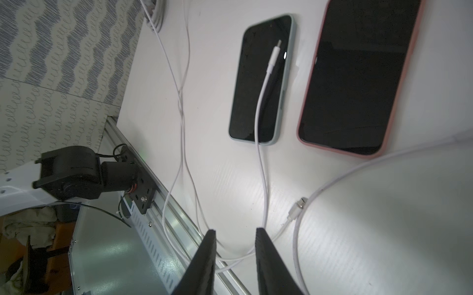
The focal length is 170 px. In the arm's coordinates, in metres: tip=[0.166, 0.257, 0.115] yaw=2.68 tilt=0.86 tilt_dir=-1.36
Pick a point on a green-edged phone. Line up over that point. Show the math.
Green-edged phone: pixel (245, 83)
Spot straight below the gripper: (292, 209)
Offset right in the image ~ -0.052 m
Offset up in the image ~ 0.149 m
Image right, in the arm's axes = (cos(yaw), sin(yaw)) = (cos(2.68), sin(2.68)) = (-0.895, 0.445)
Image up, in the arm's axes = (-sin(yaw), cos(yaw)) = (-0.445, -0.895)
Move = offset right * image right + offset up * image up = -0.052 * (-0.895, 0.445) + 0.149 * (-0.445, -0.895) = (-0.020, -0.156) m
Target = tip + move = (0.166, 0.257) + (-0.020, -0.156) = (0.146, 0.101) m
Distance to move = sqrt((-0.020)**2 + (-0.156)**2) = 0.157 m
Lined up before the move (within 0.02 m)? 0.157 >= 0.02, so no
